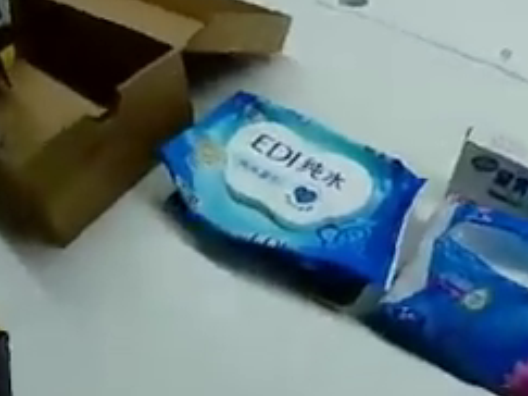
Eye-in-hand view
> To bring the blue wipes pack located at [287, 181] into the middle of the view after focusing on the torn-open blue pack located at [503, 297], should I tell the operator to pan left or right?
Left.
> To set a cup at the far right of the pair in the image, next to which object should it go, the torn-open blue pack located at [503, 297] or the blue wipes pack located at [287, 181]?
The torn-open blue pack.
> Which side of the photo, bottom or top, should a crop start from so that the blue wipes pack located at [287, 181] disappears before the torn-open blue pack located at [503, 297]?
Top.
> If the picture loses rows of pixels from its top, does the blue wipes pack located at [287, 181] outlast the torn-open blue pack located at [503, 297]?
No.
